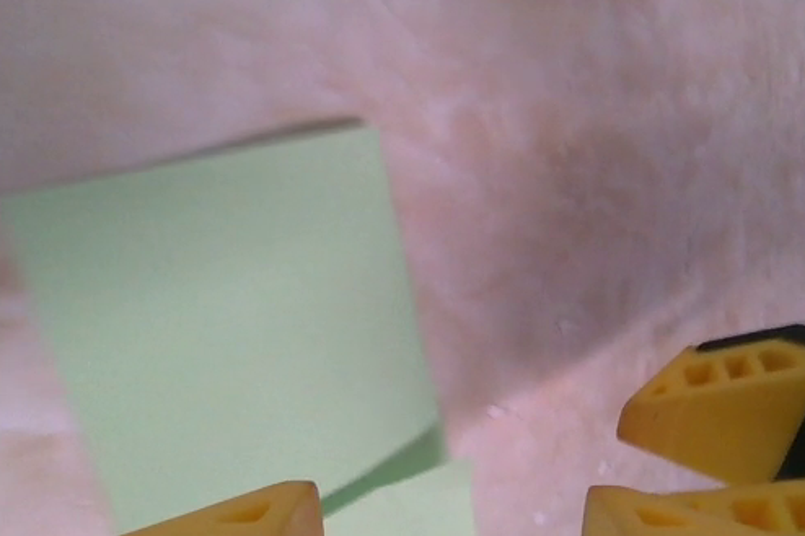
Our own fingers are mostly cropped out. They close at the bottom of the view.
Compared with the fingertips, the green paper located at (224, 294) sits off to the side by 5.8 centimeters to the left.
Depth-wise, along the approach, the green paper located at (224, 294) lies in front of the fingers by 7.5 centimeters.
